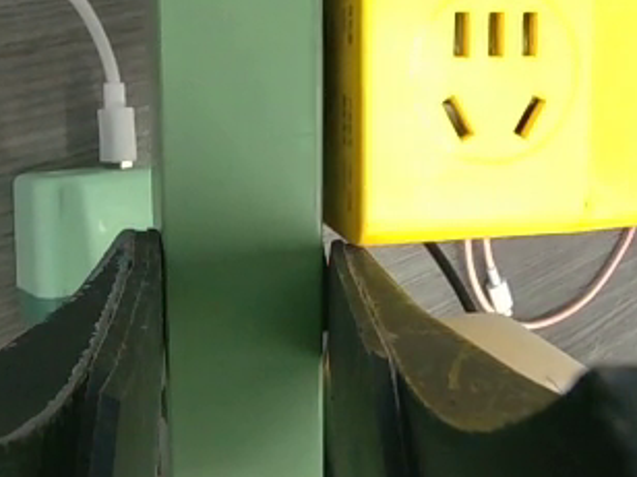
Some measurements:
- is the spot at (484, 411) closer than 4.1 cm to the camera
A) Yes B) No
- B
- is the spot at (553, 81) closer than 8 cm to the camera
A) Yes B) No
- B
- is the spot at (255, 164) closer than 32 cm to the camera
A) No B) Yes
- B
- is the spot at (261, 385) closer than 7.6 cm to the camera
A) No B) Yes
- A
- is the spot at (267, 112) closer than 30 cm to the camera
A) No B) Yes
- B
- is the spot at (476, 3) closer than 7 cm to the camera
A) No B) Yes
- A
